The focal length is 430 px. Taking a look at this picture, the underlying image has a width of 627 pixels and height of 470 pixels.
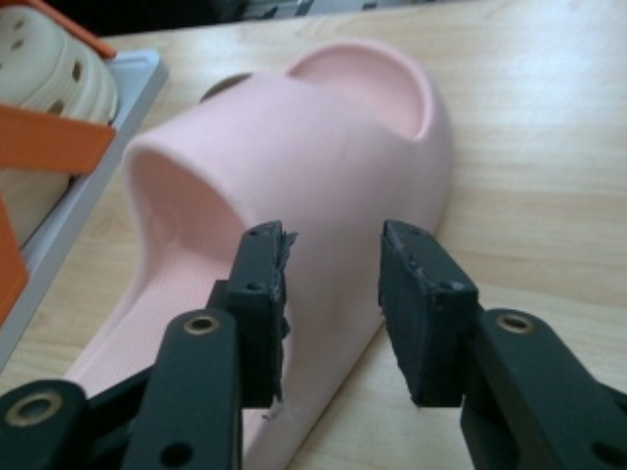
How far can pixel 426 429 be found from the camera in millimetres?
148

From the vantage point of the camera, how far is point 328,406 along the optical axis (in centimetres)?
16.0

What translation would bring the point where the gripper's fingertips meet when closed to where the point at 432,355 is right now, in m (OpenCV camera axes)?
(0.016, 0.015, -0.038)

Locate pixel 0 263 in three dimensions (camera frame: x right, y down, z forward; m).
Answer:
(-0.155, 0.014, 0.205)

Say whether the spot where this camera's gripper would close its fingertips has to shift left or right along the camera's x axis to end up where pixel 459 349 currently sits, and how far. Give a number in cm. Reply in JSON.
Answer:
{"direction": "right", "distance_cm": 2.0}

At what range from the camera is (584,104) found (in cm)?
20.2

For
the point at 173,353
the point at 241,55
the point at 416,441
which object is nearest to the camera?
the point at 173,353

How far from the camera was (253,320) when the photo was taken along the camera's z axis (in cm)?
7.4

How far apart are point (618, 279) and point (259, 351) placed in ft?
0.48

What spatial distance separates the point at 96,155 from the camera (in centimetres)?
25.7

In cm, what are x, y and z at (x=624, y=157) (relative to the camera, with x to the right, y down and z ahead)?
(13.1, -3.3, 18.3)

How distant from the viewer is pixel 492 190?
7.51 inches

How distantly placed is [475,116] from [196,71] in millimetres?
199

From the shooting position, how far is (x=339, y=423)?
0.16 meters

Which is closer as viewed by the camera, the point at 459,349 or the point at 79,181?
the point at 459,349

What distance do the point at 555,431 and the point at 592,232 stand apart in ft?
0.48

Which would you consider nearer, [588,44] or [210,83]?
[588,44]

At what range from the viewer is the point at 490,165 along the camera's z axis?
0.20 metres

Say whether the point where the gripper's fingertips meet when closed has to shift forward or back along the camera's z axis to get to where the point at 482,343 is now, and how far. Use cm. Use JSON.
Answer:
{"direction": "back", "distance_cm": 4.3}

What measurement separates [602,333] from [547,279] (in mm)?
25

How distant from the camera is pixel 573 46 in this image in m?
0.22

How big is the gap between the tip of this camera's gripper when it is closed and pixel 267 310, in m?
0.04

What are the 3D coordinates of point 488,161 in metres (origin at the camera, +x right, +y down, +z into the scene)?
(0.081, -0.034, 0.200)

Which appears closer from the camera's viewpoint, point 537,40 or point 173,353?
point 173,353

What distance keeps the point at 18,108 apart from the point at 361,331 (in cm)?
20.1

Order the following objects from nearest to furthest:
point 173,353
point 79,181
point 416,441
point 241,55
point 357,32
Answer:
point 173,353
point 416,441
point 79,181
point 357,32
point 241,55

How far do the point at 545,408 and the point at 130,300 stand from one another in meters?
0.18
